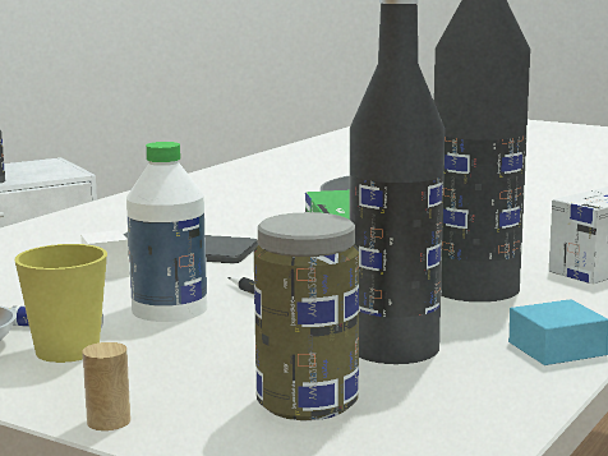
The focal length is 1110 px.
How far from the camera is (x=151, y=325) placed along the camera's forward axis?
0.987 m

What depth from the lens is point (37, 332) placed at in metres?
0.900

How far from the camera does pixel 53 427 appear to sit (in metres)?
0.787

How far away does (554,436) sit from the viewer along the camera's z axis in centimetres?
76.2

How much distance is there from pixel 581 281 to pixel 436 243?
10.94 inches

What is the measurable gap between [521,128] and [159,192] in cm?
33.4

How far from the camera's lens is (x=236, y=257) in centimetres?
116.5

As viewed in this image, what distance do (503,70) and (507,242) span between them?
0.161 meters

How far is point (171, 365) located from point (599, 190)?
505 millimetres

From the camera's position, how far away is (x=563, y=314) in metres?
0.907

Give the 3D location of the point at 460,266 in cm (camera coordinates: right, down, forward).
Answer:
(14.7, 3.6, 103.4)

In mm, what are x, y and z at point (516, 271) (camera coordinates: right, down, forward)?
(203, 41, 1049)

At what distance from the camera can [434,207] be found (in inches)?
34.28

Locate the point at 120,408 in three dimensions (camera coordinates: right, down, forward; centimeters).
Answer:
(-12.8, 12.6, 78.0)

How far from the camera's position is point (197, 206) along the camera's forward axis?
98.6cm

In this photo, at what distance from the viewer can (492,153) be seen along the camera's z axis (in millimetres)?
1001
